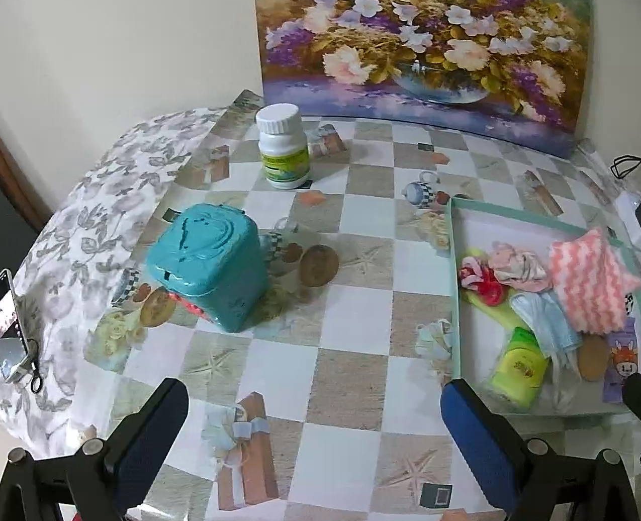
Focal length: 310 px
[request] Can you tell how far the checkered counter at [339, 376] is from the camera in cm? Format: JSON
[reply] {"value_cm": 24.7}
[request] Given the spot at pixel [438, 373] and the spot at pixel [350, 121], return the one farther from the camera. Format: JSON
[reply] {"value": "spot at pixel [350, 121]"}
[request] Depth reading at the spot at pixel [233, 387] in cm? Format: JSON
[reply] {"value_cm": 24.5}
